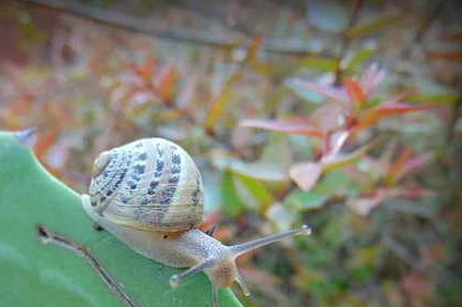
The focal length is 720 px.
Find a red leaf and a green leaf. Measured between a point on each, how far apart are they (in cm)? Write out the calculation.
Red leaf: at (284, 125), depth: about 28.3 cm
Green leaf: at (374, 24), depth: about 34.4 cm
Gap across the image: about 7.7 cm
Depth gap = 34.4 - 28.3 = 6.1 cm
Total distance = sqrt(gap across the image^2 + depth gap^2) = sqrt(7.7^2 + 6.1^2) = 9.8 cm
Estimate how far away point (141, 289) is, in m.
0.206
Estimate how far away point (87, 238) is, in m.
0.212
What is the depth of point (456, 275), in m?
0.427
